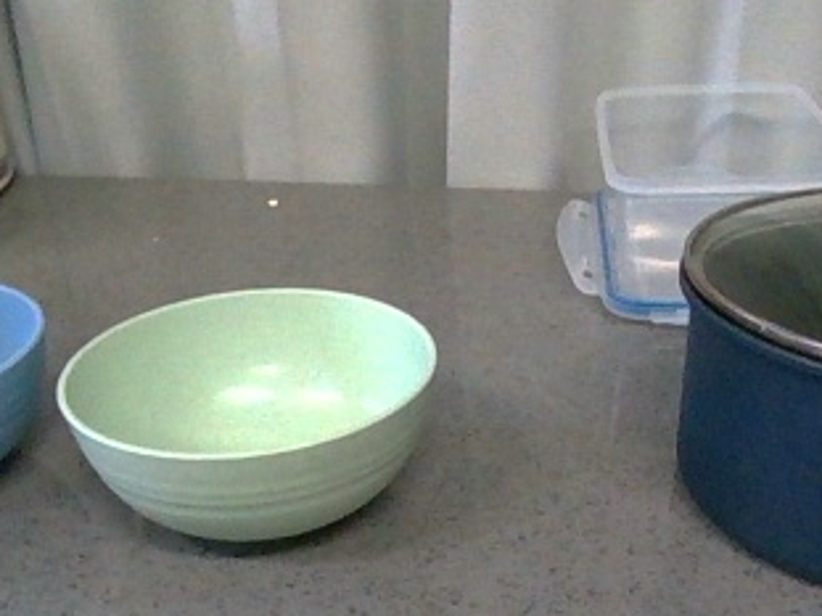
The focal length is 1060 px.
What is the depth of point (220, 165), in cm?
76.3
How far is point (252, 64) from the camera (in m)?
0.709
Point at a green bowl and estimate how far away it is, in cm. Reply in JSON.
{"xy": [244, 416], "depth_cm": 42.4}
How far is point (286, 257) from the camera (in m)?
0.621
